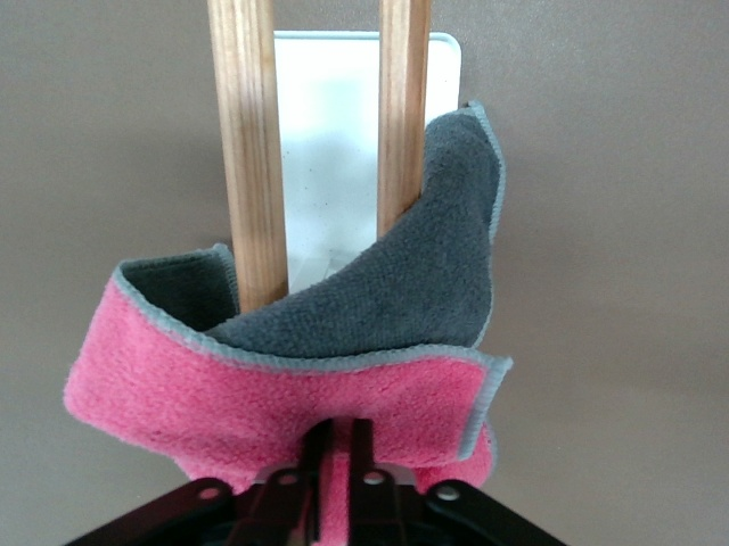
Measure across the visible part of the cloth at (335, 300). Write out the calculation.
True size ~ 11.6 cm
Edges: (97, 309), (491, 295)
Apparent size = sqrt((491 - 97)**2 + (309 - 295)**2) = 394 px
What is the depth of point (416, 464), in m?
0.143
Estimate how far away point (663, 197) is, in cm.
23.8
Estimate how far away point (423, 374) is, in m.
0.130
